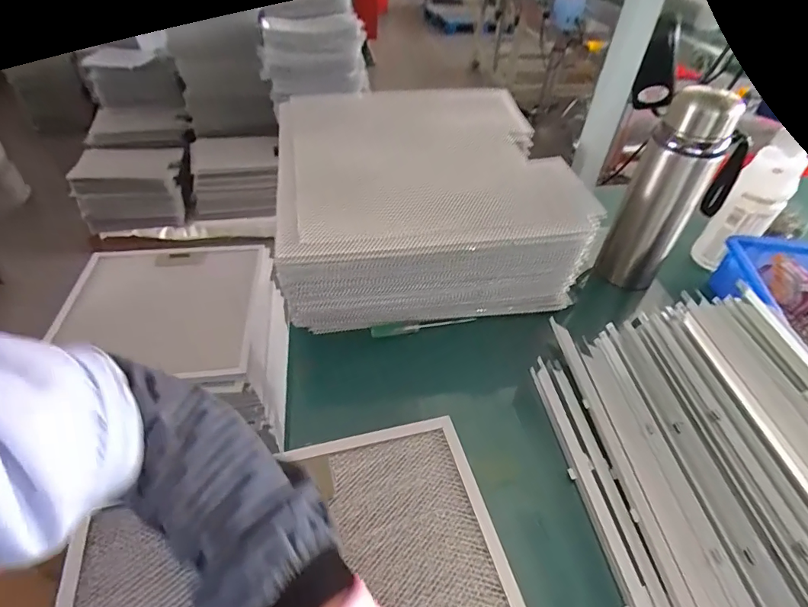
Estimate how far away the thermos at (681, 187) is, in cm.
56.2
